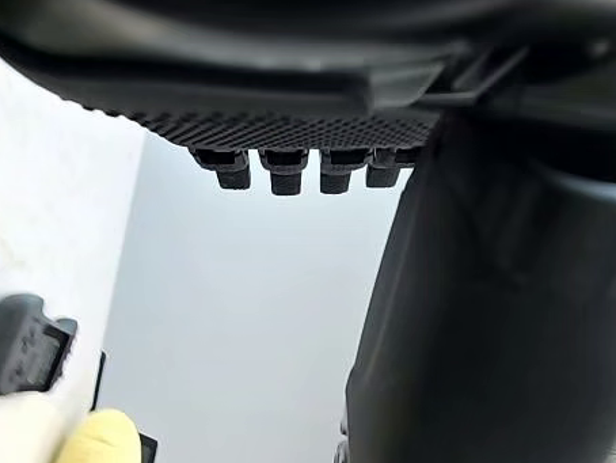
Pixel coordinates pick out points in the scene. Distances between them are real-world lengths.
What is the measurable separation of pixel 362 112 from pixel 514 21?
0.020m

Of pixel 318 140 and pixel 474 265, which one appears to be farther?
pixel 318 140

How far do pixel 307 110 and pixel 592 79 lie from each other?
3.4 cm

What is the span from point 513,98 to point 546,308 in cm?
2.5

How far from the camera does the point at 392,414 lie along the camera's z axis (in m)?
0.060

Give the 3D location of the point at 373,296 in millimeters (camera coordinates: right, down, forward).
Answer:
(12, 12, 73)

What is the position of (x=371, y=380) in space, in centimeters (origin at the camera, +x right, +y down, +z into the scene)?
(1.1, 2.5, 6.6)

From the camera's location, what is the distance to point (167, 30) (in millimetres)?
46

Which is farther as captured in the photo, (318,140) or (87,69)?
(318,140)

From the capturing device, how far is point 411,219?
0.061 meters

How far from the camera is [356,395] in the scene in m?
0.073

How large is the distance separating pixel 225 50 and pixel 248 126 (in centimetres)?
2.2

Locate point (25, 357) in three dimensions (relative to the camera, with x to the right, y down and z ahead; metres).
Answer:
(-0.236, 0.105, 0.322)

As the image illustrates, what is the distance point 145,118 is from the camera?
6.5 cm

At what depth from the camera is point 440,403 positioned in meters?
0.054

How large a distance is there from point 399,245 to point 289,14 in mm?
37

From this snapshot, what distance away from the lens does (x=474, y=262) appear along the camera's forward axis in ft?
0.164

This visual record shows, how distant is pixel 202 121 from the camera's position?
0.067m

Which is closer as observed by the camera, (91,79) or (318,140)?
(91,79)

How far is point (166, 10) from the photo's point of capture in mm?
44
